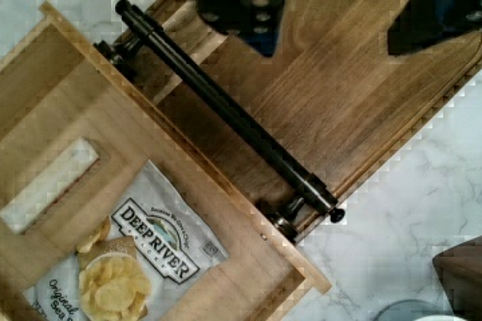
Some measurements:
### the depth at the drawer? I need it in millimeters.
I'd estimate 448 millimeters.

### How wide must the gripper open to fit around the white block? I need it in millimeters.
Just about 28 millimeters.

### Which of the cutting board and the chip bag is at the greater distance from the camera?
The cutting board is further.

